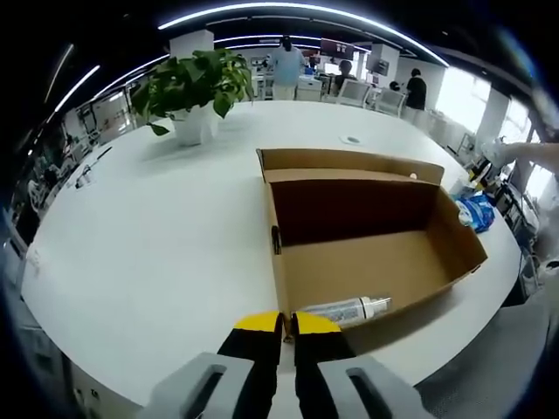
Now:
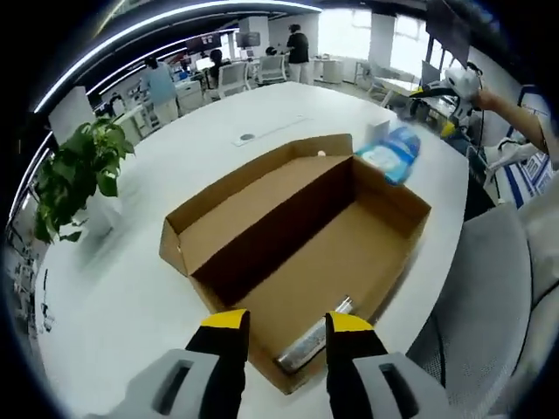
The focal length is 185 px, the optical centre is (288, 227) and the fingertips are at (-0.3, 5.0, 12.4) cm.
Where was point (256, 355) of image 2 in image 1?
[281, 291]
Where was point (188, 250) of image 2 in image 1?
[270, 175]
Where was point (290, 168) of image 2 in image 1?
[384, 174]
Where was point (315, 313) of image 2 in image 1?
[348, 294]
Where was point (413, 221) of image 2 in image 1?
[466, 267]
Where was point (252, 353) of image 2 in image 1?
[280, 285]
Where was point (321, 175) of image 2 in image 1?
[412, 182]
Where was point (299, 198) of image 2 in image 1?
[387, 188]
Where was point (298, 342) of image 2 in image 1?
[322, 305]
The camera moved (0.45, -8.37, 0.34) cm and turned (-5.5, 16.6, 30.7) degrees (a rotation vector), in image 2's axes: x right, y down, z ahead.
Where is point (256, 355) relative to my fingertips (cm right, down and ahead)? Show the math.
Same point in image 1: (281, 291)
Lens distortion: too large to triangulate
Depth by eye ≈ 14.7 cm
Right of the camera ≈ -3.1 cm
Down from the camera ≈ 12.6 cm
From the fingertips = (right, down, depth) − fingertips = (-3.1, 12.6, 14.7) − (-0.3, 5.0, 12.4) = (-2.8, 7.6, 2.3) cm
Would closing now pinch that exact spot? no
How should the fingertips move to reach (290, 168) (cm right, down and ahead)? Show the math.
Same point in image 1: (384, 174)
Lens distortion: too large to triangulate
Depth by eye ≈ 33.6 cm
Right of the camera ≈ 0.4 cm
Down from the camera ≈ -11.2 cm
From the fingertips = (right, down, depth) − fingertips = (0.4, -11.2, 33.6) − (-0.3, 5.0, 12.4) = (0.7, -16.2, 21.2) cm
Would closing now pinch that exact spot? no
